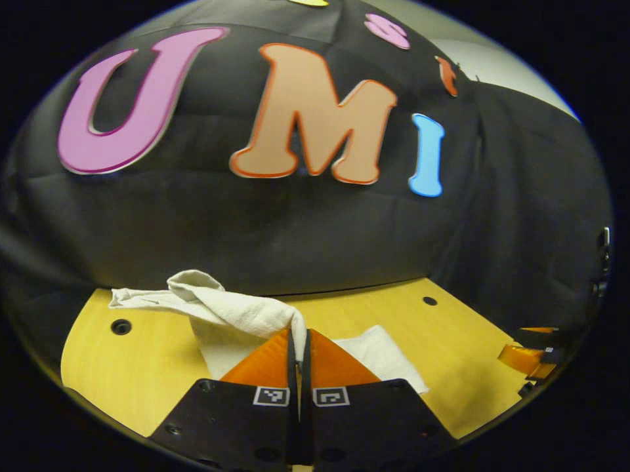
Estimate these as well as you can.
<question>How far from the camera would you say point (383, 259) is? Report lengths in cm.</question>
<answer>about 50.8 centimeters</answer>
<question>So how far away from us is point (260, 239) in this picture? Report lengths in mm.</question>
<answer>about 376 millimeters</answer>
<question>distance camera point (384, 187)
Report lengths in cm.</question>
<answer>about 41.1 centimeters</answer>
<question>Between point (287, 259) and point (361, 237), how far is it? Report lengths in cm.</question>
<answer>about 16.8 centimeters</answer>
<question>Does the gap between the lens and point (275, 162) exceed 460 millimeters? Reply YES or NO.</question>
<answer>NO</answer>
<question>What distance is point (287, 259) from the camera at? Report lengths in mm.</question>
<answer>about 418 millimeters</answer>
